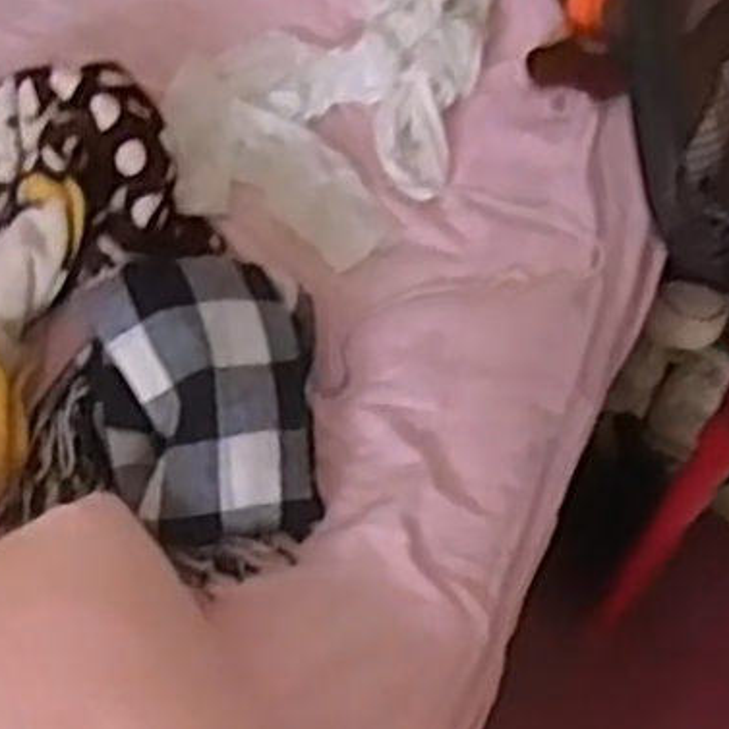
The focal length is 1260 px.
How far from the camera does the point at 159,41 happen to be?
1.248 metres

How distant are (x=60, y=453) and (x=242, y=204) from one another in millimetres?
305

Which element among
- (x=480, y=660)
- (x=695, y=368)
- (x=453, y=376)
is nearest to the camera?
(x=480, y=660)

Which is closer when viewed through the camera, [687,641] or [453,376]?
[453,376]

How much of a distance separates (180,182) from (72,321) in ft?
0.573

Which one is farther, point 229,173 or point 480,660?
point 229,173

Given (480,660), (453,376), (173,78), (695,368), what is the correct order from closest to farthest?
(480,660), (453,376), (173,78), (695,368)

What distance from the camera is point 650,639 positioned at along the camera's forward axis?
1615 mm

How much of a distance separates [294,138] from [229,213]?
0.335ft

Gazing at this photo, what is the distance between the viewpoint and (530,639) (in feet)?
5.315

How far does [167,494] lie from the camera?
95.1cm

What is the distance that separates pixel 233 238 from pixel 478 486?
316mm

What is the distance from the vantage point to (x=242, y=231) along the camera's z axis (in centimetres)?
114.0

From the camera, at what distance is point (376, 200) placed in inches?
45.96

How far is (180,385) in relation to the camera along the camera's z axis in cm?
96.9

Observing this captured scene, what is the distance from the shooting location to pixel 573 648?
1.618 metres

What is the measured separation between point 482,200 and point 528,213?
0.043 meters

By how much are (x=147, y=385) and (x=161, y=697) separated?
0.263 m

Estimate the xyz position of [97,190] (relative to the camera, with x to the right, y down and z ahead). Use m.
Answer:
(-0.224, -0.145, 1.063)

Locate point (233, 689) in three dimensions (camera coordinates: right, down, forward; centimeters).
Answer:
(-9.1, 22.7, 85.9)

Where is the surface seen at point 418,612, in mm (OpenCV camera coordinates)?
(42, 189, 955)

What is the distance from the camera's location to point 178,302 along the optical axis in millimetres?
972
